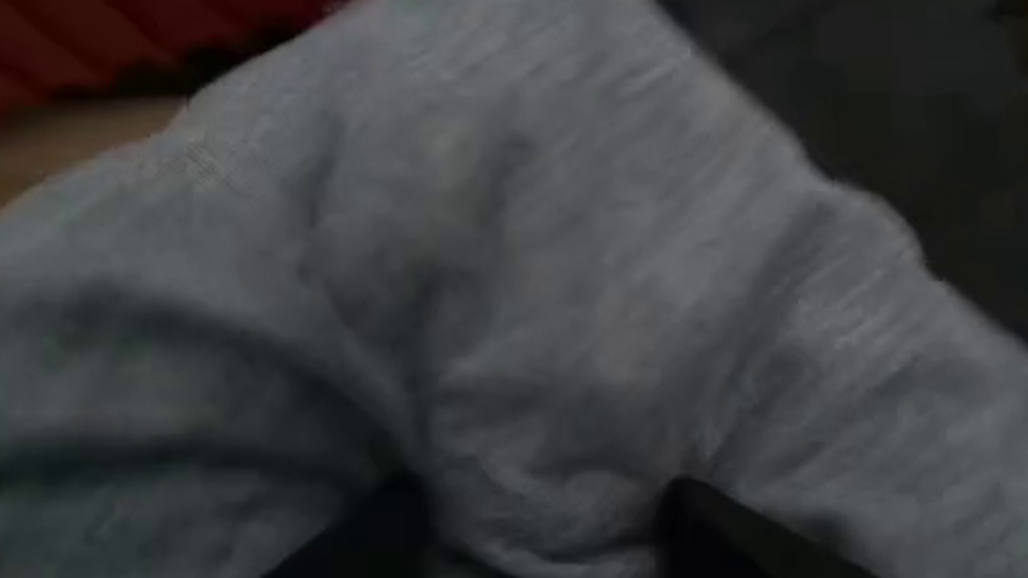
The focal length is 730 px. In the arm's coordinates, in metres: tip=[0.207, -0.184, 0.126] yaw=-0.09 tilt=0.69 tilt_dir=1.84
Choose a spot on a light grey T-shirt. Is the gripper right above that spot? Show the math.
Light grey T-shirt: at (498, 313)
Where the gripper would land: (549, 507)
Offset right in the image ≈ -0.005 m
Offset up in the image ≈ 0.028 m
Image right, in the arm's axes = (cos(yaw), sin(yaw)) = (cos(-0.09), sin(-0.09)) = (0.996, -0.090)
Image up, in the arm's axes = (-sin(yaw), cos(yaw)) = (0.090, 0.996)
Move = offset right × image right + offset up × image up = -0.005 × (0.996, -0.090) + 0.028 × (0.090, 0.996) = (-0.002, 0.028) m
New position = tip + move = (0.207, -0.184) + (-0.002, 0.028) = (0.205, -0.156) m
Distance to move = √((-0.002)² + 0.028²) = 0.028 m
Lined up (within 0.02 m)? 0.028 ≥ 0.02, so no
